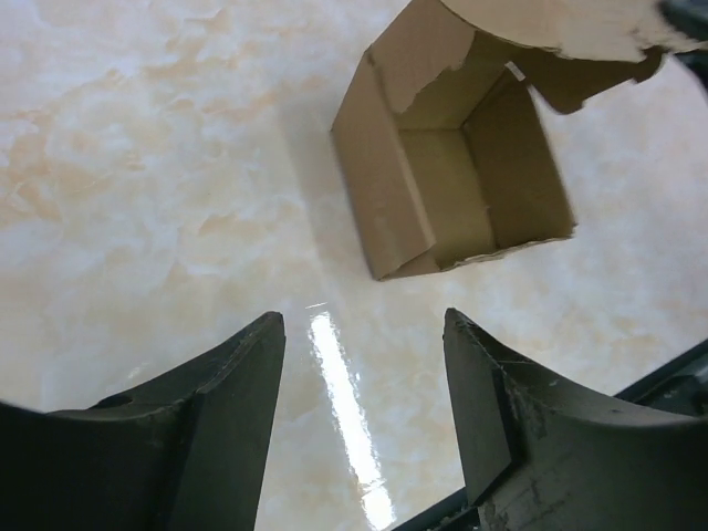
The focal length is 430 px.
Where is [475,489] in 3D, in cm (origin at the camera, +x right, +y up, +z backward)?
(2.8, -5.5, -10.5)

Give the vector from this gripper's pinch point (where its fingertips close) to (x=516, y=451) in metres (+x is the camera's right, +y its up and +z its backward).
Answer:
(0.027, -0.014, 0.073)

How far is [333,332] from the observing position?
0.780 feet

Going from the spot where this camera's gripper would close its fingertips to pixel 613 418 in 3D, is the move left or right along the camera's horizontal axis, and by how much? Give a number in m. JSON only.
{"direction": "right", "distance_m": 0.033}

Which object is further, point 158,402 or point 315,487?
point 315,487

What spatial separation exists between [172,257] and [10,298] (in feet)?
0.216

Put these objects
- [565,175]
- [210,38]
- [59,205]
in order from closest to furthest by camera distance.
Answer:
1. [59,205]
2. [210,38]
3. [565,175]

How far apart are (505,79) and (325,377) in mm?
207

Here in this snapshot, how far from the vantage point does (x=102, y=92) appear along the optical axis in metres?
0.218

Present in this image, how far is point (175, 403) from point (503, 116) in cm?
26.7

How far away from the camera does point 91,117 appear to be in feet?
0.697

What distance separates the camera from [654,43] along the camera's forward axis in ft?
0.500

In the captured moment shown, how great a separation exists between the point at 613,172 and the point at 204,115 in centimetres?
35.7

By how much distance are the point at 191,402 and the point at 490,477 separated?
64mm

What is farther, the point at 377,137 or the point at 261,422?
the point at 377,137

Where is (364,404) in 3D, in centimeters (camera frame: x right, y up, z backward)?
(0.3, -7.5, -23.4)

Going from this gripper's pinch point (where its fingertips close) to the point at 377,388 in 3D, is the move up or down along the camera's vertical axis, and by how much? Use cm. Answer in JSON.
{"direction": "down", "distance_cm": 4.9}

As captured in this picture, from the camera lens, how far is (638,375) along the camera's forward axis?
33.7cm

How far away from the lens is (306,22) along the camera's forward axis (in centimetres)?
28.7

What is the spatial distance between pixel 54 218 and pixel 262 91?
13.2 centimetres

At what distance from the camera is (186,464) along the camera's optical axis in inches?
2.70

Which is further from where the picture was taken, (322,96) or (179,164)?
(322,96)

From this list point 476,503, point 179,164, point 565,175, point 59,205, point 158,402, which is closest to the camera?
point 158,402

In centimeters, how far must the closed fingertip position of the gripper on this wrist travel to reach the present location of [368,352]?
9.9

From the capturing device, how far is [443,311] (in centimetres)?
27.3

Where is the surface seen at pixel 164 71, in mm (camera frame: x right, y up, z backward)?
(-107, 107, -235)

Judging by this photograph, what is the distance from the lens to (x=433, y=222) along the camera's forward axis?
28.4cm
